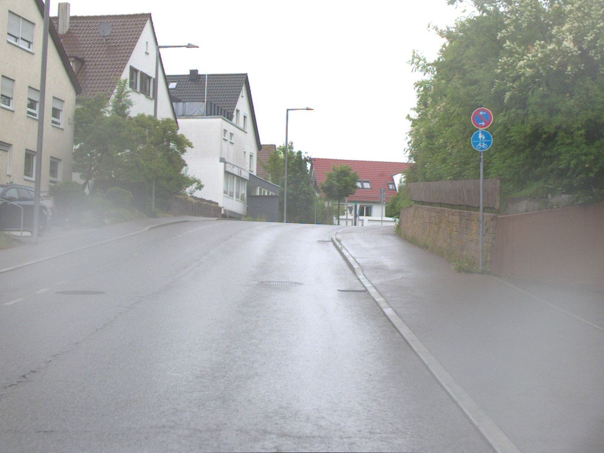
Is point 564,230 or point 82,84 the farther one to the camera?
point 82,84

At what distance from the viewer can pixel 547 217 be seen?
82.1ft

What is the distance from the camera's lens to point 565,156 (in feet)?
84.1

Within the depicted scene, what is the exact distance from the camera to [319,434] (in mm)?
8464

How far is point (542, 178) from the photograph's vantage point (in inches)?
1020

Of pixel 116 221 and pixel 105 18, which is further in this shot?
pixel 105 18

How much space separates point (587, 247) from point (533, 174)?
2.31 meters

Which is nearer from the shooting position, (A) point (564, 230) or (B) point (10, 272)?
(B) point (10, 272)

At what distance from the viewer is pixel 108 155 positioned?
57.8m

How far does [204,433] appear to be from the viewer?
334 inches

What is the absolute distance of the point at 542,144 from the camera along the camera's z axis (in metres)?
26.2

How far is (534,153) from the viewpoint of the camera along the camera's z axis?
25858 millimetres

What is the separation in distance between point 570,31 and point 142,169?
33.4m

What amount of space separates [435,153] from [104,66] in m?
31.0

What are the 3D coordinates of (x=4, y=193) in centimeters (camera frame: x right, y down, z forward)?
(-790, -87, 3437)

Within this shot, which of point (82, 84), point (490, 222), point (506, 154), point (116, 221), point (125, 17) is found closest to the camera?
point (490, 222)

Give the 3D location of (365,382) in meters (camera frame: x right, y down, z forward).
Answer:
(0.53, 1.30, 10.87)

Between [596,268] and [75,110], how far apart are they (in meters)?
36.8

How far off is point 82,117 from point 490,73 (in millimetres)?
33812

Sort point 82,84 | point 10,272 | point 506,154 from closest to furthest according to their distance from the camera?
point 10,272, point 506,154, point 82,84

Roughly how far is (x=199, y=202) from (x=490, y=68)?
42877mm

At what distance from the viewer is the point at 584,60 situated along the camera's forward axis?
81.9 feet

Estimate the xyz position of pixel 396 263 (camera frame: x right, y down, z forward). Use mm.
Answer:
(1989, 777, 27285)
